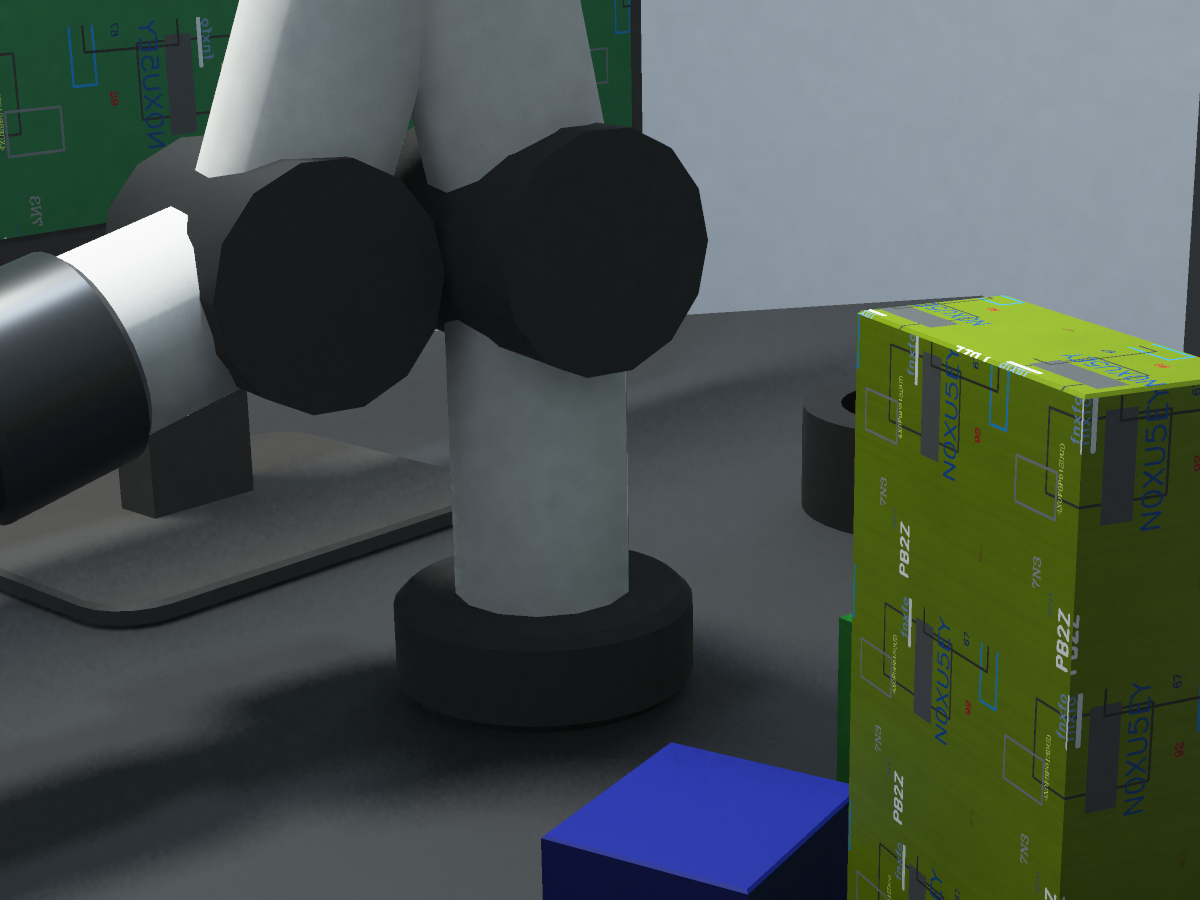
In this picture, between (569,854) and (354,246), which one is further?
(354,246)

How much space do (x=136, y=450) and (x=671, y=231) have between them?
0.186 meters

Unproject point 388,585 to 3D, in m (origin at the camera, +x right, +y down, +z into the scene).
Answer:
(-0.087, 0.056, 0.815)

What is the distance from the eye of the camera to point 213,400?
24.68 inches

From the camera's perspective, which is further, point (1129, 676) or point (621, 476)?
point (621, 476)

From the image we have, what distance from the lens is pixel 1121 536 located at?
1.320ft

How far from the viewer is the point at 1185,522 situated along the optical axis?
1.338 ft

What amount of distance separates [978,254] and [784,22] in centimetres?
66.5

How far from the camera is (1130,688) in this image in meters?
0.413

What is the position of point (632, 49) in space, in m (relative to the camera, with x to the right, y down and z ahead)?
(0.017, -0.211, 1.042)

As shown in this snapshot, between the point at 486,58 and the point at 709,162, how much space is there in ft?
12.785

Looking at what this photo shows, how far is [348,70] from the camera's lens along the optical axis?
0.609 meters

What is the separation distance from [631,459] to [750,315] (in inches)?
13.67

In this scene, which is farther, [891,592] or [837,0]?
[837,0]

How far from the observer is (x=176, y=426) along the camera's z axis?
2.870 ft

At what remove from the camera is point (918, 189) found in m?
4.158

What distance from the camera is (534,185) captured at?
0.616m
